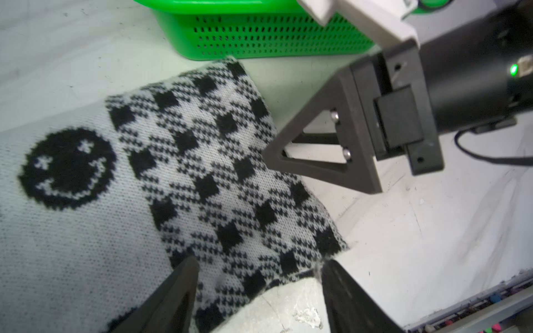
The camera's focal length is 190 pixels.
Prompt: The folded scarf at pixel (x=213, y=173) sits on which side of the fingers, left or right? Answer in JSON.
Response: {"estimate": "left"}

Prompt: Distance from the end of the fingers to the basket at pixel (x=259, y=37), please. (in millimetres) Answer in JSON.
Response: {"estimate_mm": 229}

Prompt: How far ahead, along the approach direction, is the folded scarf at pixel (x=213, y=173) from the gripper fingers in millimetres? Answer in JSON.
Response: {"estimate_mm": 87}

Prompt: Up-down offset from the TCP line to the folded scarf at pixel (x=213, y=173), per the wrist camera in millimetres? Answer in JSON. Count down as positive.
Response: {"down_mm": -4}

